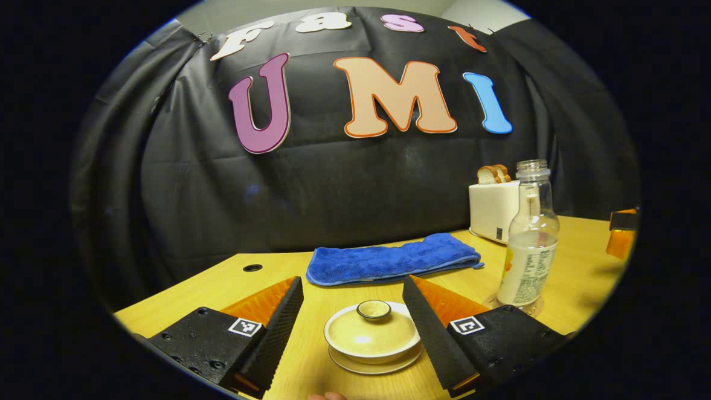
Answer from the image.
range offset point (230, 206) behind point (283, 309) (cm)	41.3
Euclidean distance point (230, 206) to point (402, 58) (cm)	76.4
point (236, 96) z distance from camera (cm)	44.6
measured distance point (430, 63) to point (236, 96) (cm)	64.7
